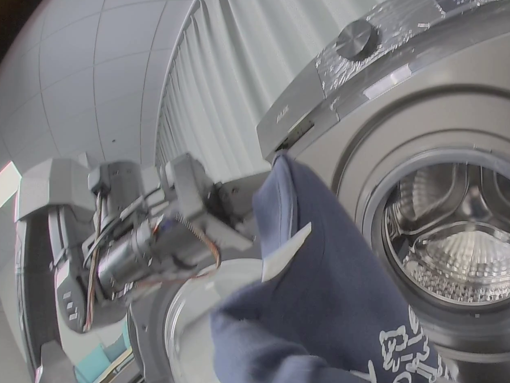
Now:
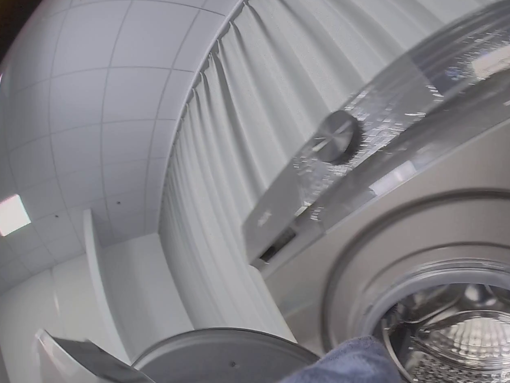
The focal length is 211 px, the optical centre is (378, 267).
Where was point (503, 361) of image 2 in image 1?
[491, 279]
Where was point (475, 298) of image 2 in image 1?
[470, 212]
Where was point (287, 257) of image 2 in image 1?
[302, 148]
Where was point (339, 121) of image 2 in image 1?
[360, 27]
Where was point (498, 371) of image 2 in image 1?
[486, 286]
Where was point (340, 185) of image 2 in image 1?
[356, 79]
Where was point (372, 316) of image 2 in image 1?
[376, 195]
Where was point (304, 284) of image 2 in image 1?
[316, 173]
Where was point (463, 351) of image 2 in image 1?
[456, 266]
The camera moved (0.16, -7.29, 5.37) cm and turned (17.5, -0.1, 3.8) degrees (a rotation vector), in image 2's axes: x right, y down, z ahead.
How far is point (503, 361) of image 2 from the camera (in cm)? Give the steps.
Match in image 1: (491, 279)
Lens distortion: too large to triangulate
Depth by eye ≈ 48.5 cm
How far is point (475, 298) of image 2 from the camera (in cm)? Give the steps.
Match in image 1: (470, 212)
Lens distortion: too large to triangulate
Depth by eye ≈ 49.3 cm
